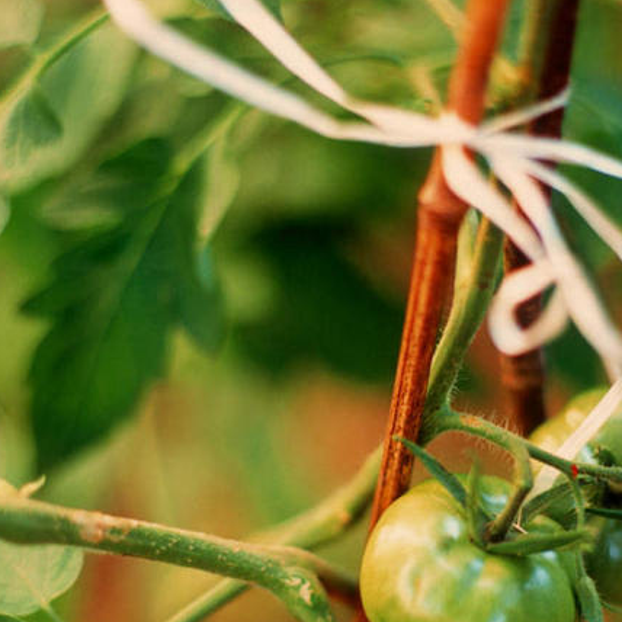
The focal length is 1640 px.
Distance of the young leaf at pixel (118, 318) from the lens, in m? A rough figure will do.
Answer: Roughly 0.49m from the viewpoint.
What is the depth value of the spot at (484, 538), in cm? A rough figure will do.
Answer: It's 37cm away.
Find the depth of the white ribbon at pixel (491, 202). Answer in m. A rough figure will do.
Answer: Approximately 0.36m.
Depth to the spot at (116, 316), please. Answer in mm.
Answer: Depth: 488mm.
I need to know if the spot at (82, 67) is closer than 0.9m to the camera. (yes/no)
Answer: yes
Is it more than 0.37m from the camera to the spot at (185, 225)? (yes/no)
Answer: yes
